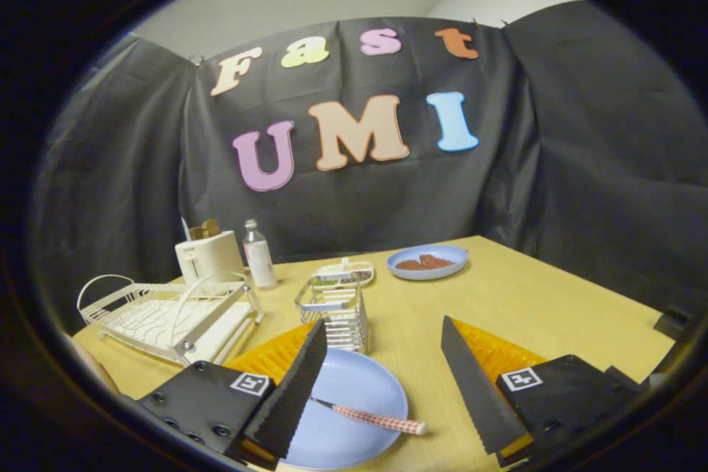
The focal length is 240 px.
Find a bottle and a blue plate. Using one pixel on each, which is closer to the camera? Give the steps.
Bottle: at (253, 243), depth ≈ 51.7 cm
Blue plate: at (448, 252), depth ≈ 60.8 cm
Compare the depths: 51.7 < 60.8
Closer to the camera: bottle
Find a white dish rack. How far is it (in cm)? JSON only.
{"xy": [202, 321], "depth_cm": 21.6}
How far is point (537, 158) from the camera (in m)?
0.78
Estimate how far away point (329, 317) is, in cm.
26.2
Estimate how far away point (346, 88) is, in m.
0.85
